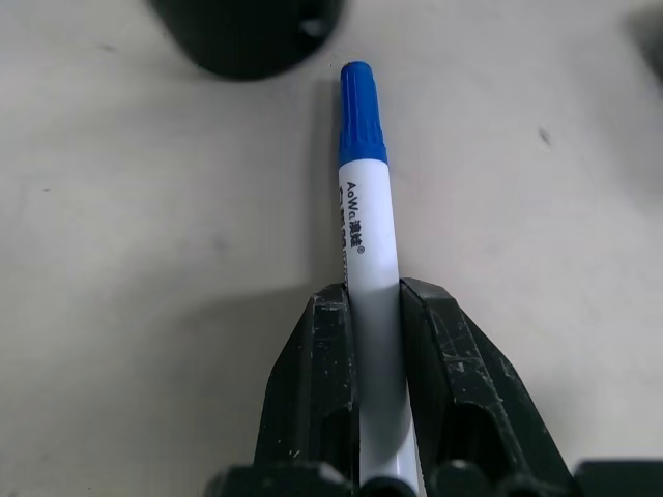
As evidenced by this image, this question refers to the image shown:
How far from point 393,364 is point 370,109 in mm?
69

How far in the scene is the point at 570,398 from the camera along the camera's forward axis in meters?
0.107

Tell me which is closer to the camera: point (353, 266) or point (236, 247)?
point (353, 266)

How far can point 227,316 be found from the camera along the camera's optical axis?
0.377 ft

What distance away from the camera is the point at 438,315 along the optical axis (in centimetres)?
7.7

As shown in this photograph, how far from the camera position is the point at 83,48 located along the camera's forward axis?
14.1 cm

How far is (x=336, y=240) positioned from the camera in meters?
0.119

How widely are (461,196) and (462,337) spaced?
0.061 m

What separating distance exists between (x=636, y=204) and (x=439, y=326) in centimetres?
8.8

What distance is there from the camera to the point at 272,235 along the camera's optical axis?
0.120 m

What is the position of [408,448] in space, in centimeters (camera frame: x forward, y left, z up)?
(8.6, -1.6, -4.2)

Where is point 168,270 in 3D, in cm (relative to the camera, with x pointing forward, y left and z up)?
(12.0, 4.8, -0.6)

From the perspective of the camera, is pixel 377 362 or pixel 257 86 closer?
pixel 377 362

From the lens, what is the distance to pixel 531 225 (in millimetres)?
119

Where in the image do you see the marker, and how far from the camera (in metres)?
(365, 258), 0.098 metres

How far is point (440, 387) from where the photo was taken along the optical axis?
66 mm
